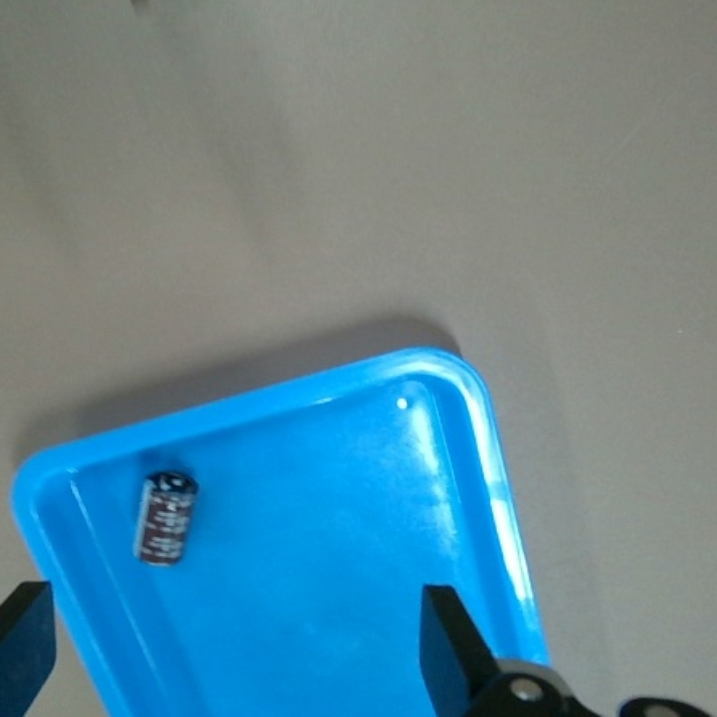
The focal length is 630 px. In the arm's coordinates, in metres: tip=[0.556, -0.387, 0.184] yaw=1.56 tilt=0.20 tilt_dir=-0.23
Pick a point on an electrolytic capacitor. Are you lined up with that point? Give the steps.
Electrolytic capacitor: pixel (169, 492)
Going straight down, the gripper lands at: (269, 419)
Error right in the image ~ -0.055 m
Error up in the image ~ -0.044 m
Image right, in the arm's axes = (cos(yaw), sin(yaw)) = (cos(1.56), sin(1.56)) = (0.011, 1.000)
Image up, in the arm's axes = (-sin(yaw), cos(yaw)) = (-1.000, 0.011)
Move = error right * image right + error up * image up = -0.055 * (0.011, 1.000) + (-0.044) * (-1.000, 0.011) = (0.043, -0.055) m
New position = tip + move = (0.556, -0.387) + (0.043, -0.055) = (0.599, -0.442) m
Distance to move = sqrt(0.043**2 + (-0.055)**2) = 0.070 m
Lined up (within 0.02 m)? 0.070 >= 0.02, so no
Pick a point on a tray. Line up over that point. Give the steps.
Tray: pixel (356, 489)
Going straight down, the gripper lands at: (269, 419)
Error right in the image ~ 0.047 m
Error up in the image ~ -0.054 m
Image right, in the arm's axes = (cos(yaw), sin(yaw)) = (cos(1.56), sin(1.56)) = (0.011, 1.000)
Image up, in the arm's axes = (-sin(yaw), cos(yaw)) = (-1.000, 0.011)
Move = error right * image right + error up * image up = 0.047 * (0.011, 1.000) + (-0.054) * (-1.000, 0.011) = (0.055, 0.046) m
New position = tip + move = (0.556, -0.387) + (0.055, 0.046) = (0.611, -0.341) m
Distance to move = sqrt(0.055**2 + 0.046**2) = 0.072 m
Lined up already (within 0.02 m)? 0.072 >= 0.02, so no
